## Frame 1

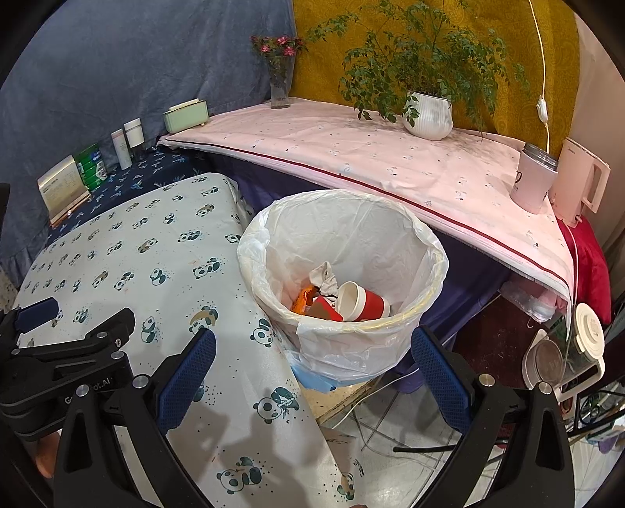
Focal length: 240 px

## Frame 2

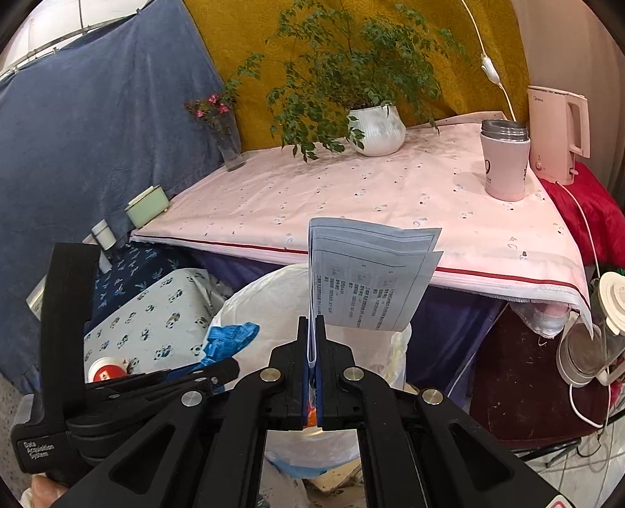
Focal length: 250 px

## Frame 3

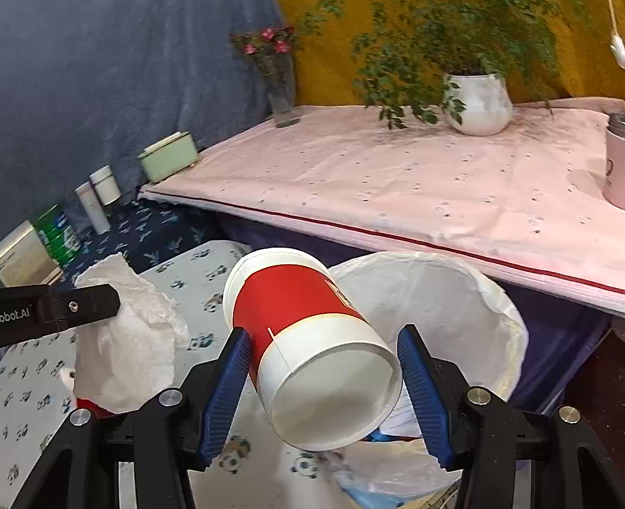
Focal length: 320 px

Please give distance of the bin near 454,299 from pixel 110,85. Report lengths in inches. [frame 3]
46.7
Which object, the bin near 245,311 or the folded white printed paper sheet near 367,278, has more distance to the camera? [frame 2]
bin
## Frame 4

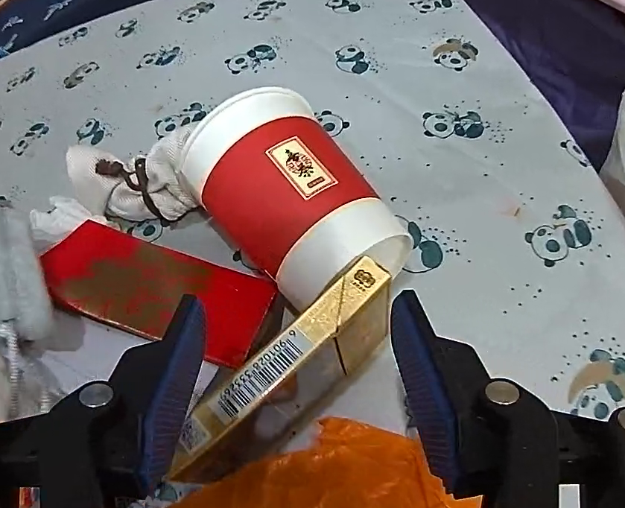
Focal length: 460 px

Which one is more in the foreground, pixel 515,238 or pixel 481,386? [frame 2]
pixel 515,238
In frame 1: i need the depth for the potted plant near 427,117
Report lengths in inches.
20.8
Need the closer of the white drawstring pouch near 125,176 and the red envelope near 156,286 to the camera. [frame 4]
red envelope
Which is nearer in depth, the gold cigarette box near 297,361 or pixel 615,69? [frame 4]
gold cigarette box near 297,361
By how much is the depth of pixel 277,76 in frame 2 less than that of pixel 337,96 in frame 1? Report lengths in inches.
5.8
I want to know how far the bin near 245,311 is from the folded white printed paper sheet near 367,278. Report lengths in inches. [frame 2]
10.2
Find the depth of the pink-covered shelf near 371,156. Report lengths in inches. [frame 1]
17.7
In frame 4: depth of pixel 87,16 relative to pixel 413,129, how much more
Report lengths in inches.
10.8
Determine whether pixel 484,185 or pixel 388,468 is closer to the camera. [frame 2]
pixel 388,468
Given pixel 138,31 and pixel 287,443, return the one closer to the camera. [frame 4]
pixel 287,443
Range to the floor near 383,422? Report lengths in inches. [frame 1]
28.6
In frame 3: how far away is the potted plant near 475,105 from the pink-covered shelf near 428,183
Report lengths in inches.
10.0
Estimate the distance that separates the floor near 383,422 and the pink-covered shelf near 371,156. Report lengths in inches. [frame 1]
33.8
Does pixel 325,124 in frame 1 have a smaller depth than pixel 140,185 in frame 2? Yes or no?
yes
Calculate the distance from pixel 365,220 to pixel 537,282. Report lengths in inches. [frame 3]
9.0
